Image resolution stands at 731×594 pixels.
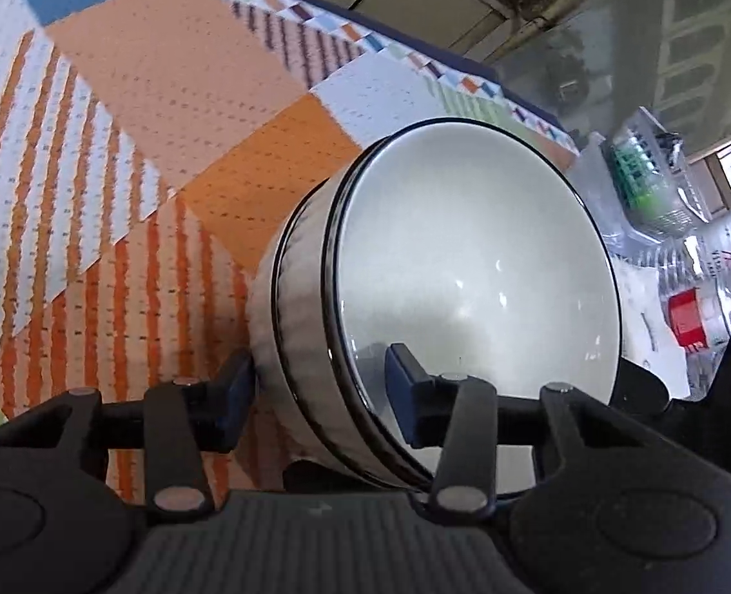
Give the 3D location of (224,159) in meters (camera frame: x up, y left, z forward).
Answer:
(0.068, 0.069, 0.225)

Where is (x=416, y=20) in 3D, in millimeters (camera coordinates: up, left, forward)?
(725, -150, 1124)

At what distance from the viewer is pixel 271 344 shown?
0.131 m

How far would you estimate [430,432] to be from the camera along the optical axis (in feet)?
0.355

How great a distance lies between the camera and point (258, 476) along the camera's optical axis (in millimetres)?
187

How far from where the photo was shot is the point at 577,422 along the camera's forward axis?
0.090 metres

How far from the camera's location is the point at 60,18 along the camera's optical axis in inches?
7.21

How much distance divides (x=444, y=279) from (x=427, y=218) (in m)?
0.025

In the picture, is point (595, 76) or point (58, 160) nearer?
point (58, 160)

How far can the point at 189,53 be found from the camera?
22.9 cm

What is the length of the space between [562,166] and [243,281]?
0.405 meters

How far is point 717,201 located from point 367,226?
89.7 centimetres

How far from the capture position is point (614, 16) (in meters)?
0.789

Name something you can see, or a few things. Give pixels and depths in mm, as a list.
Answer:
- patterned cloth [54,140]: 170 mm
- white bowl [467,262]: 180 mm

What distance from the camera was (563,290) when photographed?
171 millimetres

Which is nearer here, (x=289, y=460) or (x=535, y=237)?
(x=535, y=237)

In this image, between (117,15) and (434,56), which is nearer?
(117,15)

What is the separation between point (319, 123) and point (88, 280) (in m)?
0.166
